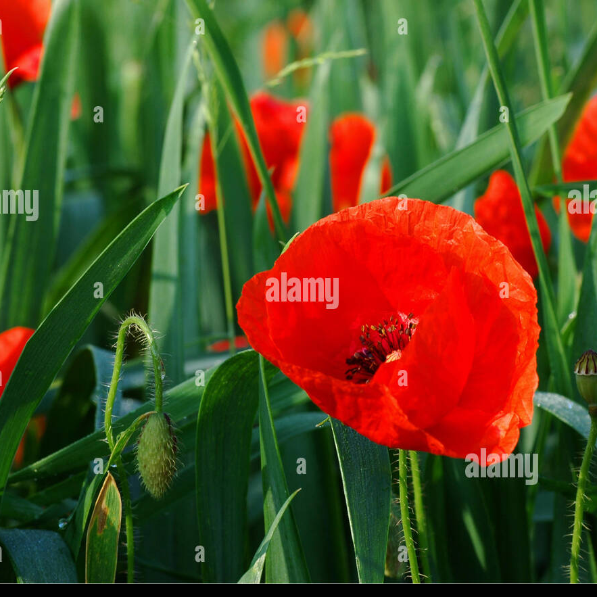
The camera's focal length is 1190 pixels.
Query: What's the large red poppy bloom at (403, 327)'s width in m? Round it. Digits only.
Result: 0.07
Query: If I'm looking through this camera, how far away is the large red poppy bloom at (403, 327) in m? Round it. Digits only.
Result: 0.31
